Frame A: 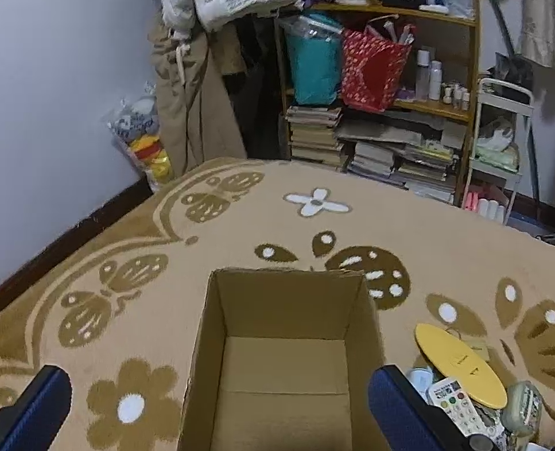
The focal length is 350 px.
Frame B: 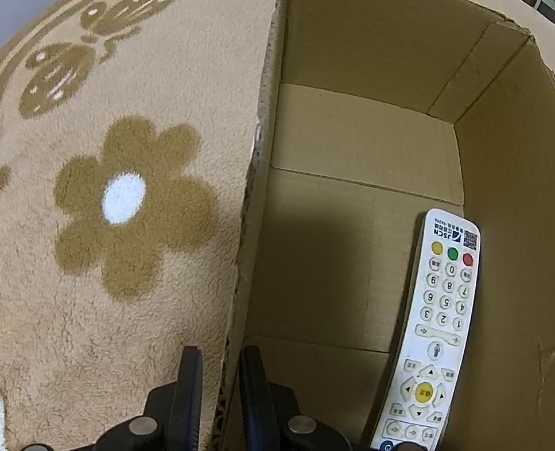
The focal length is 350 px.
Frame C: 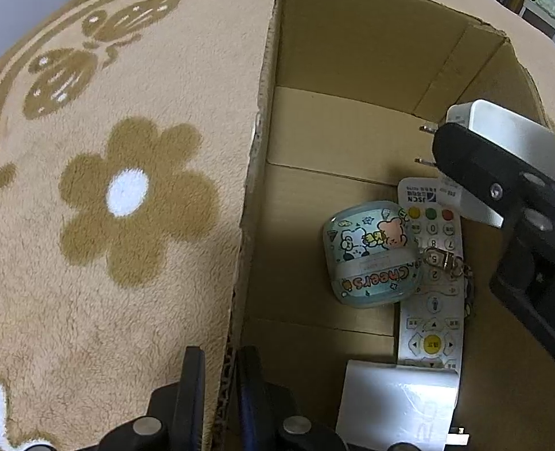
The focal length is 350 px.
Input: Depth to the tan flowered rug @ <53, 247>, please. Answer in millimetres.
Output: 203 mm
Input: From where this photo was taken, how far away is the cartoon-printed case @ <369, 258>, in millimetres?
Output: 183 mm
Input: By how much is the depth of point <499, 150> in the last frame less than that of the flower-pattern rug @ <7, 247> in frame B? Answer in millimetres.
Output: 105 mm
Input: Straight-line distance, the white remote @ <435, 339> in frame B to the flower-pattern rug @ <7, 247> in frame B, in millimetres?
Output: 280 mm
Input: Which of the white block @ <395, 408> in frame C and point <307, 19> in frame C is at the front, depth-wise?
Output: The white block @ <395, 408> in frame C
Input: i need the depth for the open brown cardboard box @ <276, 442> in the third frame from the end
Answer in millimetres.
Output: 286 mm
